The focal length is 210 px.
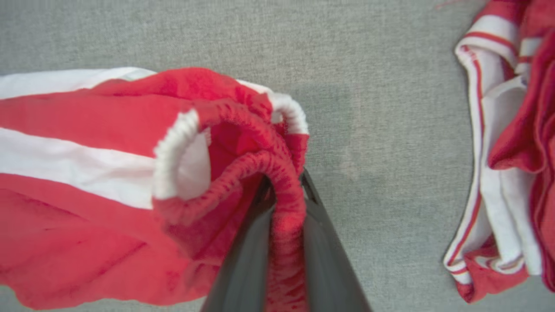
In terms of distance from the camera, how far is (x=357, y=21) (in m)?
0.117

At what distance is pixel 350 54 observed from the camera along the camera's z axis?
0.391 ft

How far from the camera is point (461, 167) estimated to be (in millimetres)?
129

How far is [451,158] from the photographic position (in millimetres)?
128

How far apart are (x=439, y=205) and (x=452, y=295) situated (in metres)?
0.078

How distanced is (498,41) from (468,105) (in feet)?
0.114

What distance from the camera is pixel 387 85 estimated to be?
121 mm

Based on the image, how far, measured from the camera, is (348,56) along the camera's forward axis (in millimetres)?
119

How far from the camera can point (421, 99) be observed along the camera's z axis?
122mm

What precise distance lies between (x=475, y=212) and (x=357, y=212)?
0.074m

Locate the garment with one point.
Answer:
(86,207)

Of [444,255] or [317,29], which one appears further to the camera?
[444,255]

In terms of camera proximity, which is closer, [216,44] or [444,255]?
[216,44]

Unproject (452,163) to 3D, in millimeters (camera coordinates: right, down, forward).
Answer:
(109, 5, 129)

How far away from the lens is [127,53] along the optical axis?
0.122 m

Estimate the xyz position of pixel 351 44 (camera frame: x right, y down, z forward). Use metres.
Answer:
(0.042, -0.062, 0.118)

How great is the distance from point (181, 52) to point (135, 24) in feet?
0.104
